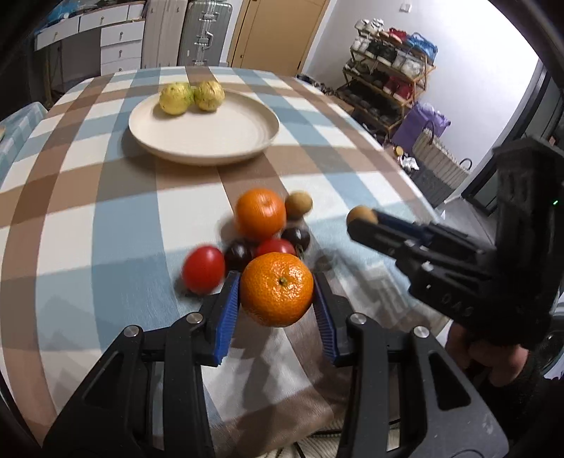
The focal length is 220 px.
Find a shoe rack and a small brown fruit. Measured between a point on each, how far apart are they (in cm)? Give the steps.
Shoe rack: pixel (388, 78), depth ≈ 124.4 cm
Small brown fruit: pixel (299, 205), depth ≈ 19.8 cm
Difference in the image plane ≈ 138.0 cm
Depth difference = 124.4 - 19.8 = 104.6 cm
Straight-line distance = √(difference in the image plane² + depth difference²) = √(138.0² + 104.6²) = 173.2 cm
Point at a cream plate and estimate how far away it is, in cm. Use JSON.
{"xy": [212, 137], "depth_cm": 25.0}
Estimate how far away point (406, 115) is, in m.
1.179
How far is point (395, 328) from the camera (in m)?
0.165
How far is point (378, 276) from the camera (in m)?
0.197
